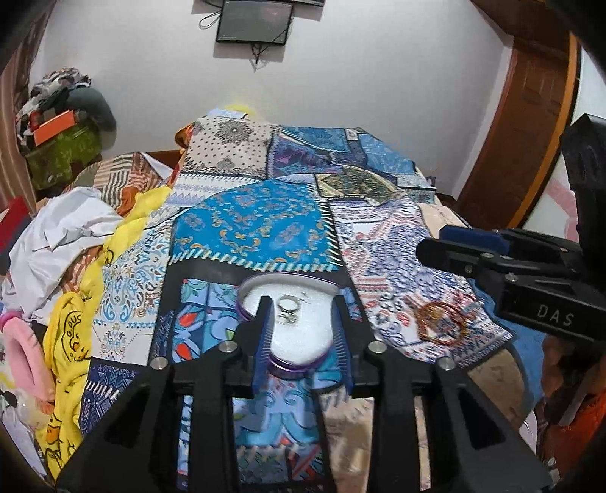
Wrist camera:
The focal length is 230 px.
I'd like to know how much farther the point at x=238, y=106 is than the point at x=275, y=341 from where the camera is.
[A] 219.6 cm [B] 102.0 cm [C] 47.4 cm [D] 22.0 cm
B
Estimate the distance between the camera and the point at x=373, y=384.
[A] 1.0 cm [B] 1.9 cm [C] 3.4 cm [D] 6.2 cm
D
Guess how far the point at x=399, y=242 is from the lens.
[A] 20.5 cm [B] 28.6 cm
B
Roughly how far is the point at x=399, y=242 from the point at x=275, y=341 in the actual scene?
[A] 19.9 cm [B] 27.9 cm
A
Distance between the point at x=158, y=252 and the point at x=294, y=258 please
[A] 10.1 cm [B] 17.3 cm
B
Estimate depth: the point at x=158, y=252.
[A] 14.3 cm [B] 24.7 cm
B
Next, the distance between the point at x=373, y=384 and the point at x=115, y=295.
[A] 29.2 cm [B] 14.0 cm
A
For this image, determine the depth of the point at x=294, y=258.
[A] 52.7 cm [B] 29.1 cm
B
